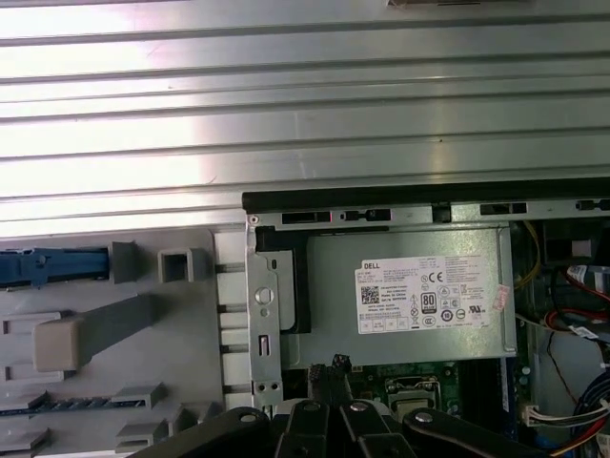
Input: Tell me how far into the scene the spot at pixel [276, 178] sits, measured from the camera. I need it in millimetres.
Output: 376 millimeters
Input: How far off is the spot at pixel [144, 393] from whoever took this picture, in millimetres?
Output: 341 millimeters
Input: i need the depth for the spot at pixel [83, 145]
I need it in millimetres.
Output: 374 millimeters
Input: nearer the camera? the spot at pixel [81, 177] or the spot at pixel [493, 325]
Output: the spot at pixel [493, 325]
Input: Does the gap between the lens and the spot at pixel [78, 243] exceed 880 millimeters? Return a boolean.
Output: false
